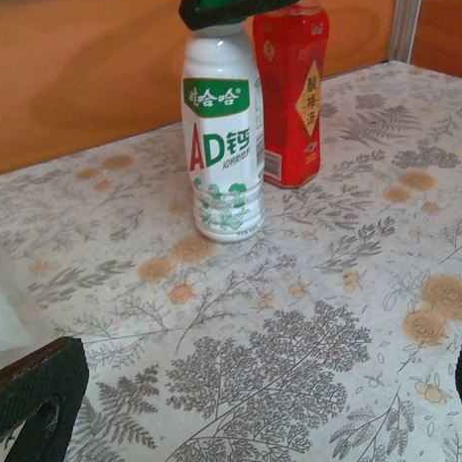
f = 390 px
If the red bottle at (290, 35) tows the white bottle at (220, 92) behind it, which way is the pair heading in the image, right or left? right
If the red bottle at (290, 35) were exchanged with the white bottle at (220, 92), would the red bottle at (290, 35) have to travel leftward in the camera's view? yes
